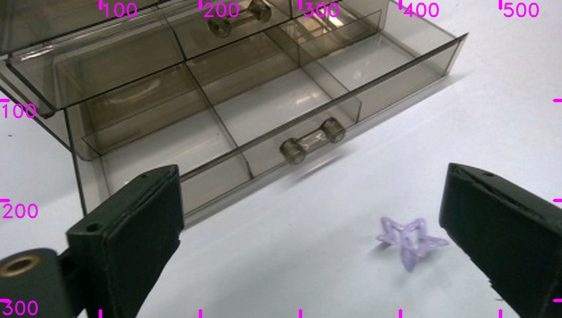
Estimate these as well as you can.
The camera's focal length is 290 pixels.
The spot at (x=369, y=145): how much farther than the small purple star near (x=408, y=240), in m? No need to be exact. The spot at (x=369, y=145) is 0.03 metres farther back.
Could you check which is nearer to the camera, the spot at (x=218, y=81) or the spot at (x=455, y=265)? Going with the spot at (x=455, y=265).
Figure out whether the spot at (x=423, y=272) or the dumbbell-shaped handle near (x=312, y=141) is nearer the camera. That would be the spot at (x=423, y=272).
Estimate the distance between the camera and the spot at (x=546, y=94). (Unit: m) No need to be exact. Approximately 0.18 metres.
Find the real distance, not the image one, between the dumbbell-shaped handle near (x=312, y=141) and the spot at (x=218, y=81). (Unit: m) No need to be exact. My estimate is 0.08 metres.
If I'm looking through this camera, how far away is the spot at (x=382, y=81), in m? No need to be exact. About 0.15 metres from the camera.
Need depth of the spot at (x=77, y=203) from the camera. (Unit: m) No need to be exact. I'd estimate 0.16 metres.
